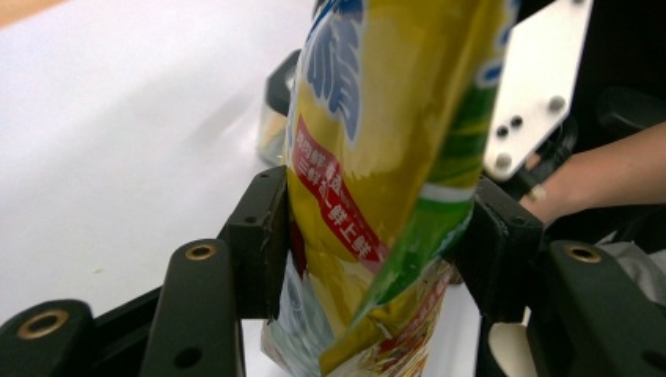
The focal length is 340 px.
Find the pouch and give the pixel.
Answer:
(377, 157)

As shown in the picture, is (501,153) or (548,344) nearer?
(548,344)

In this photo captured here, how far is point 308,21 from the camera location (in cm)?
46.1

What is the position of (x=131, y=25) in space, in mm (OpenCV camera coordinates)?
(-217, -175, 363)

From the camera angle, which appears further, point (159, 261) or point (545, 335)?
point (159, 261)

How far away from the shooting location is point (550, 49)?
5.69 inches

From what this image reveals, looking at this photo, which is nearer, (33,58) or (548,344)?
(548,344)

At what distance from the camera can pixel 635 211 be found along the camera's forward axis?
0.458m

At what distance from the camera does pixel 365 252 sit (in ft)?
0.243

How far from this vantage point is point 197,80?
0.347 m

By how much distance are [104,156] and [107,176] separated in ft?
0.068

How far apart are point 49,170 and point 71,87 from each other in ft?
0.298

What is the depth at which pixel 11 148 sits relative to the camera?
0.842ft

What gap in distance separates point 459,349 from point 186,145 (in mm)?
288

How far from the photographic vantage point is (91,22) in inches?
13.76

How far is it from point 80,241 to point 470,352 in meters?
0.305

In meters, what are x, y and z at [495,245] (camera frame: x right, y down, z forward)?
(0.036, 0.013, 0.075)

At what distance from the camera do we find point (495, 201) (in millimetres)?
84
